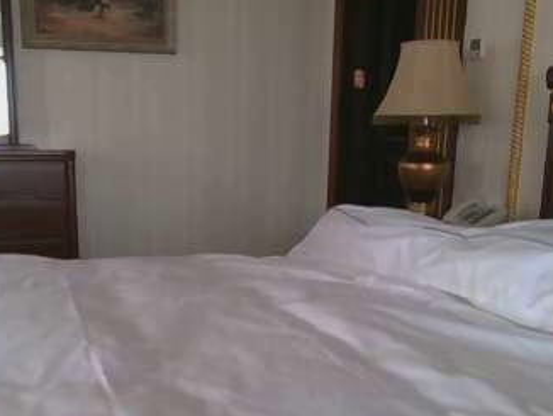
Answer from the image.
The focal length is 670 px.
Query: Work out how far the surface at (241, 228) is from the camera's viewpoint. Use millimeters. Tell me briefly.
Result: The camera sees the surface at (241, 228) at a depth of 3966 mm.
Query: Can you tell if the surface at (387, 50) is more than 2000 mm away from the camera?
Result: Yes
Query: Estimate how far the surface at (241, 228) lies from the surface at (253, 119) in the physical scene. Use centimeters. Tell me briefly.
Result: distance from the surface at (253, 119) to the surface at (241, 228) is roughly 62.6 cm
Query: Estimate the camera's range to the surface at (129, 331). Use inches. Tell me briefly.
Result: The camera sees the surface at (129, 331) at a depth of 40.2 in.
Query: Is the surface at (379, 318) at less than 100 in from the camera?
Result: Yes
